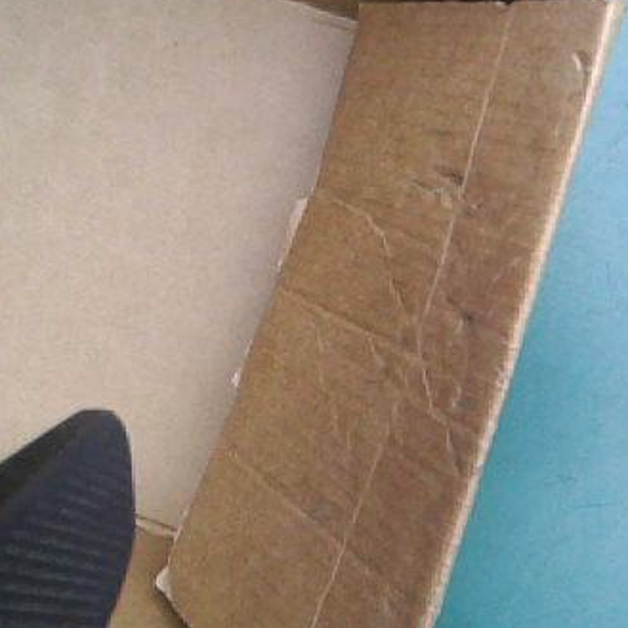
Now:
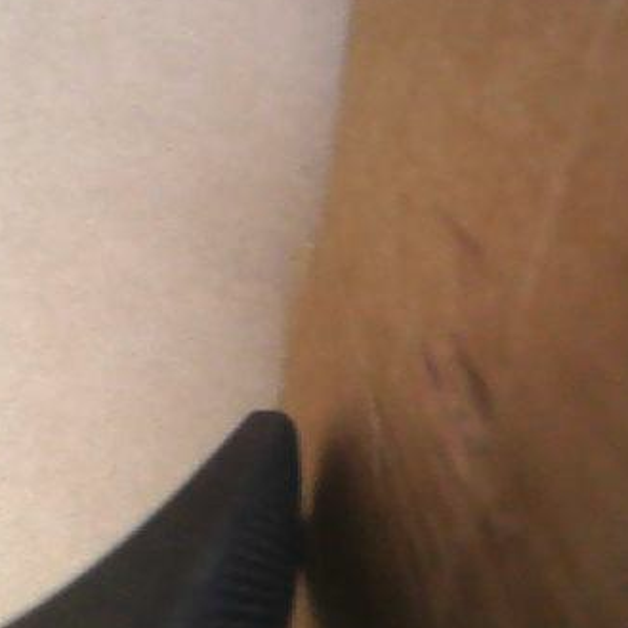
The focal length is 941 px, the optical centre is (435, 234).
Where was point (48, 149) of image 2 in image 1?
[180, 173]
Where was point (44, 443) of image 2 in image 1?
[155, 344]
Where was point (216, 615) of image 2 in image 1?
on the gripper
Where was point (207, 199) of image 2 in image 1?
[263, 199]
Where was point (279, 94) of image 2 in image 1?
[305, 145]
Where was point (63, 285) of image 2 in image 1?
[179, 248]
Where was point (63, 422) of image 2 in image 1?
[168, 330]
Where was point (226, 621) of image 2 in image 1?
on the gripper
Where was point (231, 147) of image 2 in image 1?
[279, 172]
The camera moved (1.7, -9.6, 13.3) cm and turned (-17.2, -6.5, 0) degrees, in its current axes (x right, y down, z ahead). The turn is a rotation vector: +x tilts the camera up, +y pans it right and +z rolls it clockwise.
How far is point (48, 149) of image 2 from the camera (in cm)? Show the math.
Same point in image 1: (180, 173)
Lens distortion: small
Without the rotation = (180, 173) rotated by (17.2, 6.5, 0) degrees = (279, -120)
Parallax in y = -120 - 149 = -269 px
Pixels from centre = -120 - 234 = -354 px
Depth = (focal length * move down - pixels from centre * move ahead) / parallax = (941 * (-9.6) - (-354) * 13.3) / (-269) = (-9033.6 - (-4708.2)) / (-269) = -4325.4 / (-269) = 16.1 cm
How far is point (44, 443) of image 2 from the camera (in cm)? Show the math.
Same point in image 1: (155, 344)
Lens distortion: small
Without the rotation = (155, 344) rotated by (17.2, 6.5, 0) degrees = (266, 60)
Parallax in y = 60 - 443 = -383 px
Pixels from centre = 60 - 234 = -174 px
Depth = (focal length * move down - pixels from centre * move ahead) / parallax = (941 * (-9.6) - (-174) * 13.3) / (-383) = (-9033.6 - (-2314.2)) / (-383) = -6719.4 / (-383) = 17.5 cm
